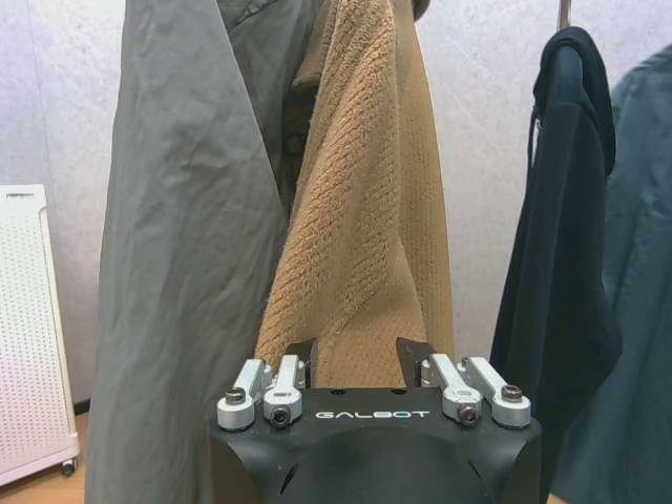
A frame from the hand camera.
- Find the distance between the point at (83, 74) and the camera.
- 171.5 centimetres
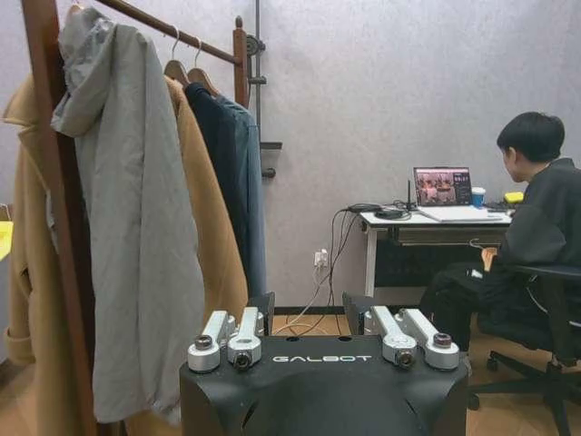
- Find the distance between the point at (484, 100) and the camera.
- 216.6 centimetres
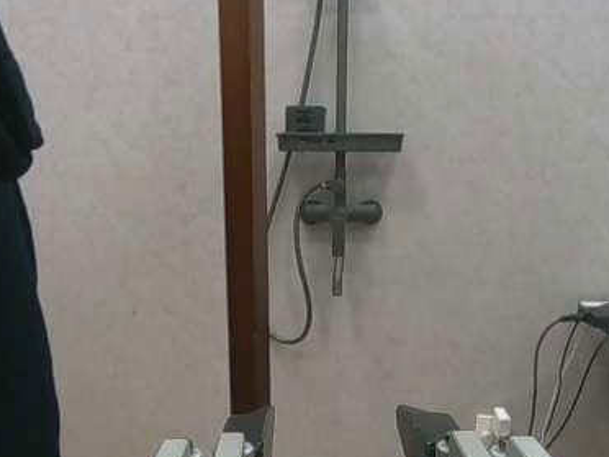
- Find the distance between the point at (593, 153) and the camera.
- 150.7 centimetres
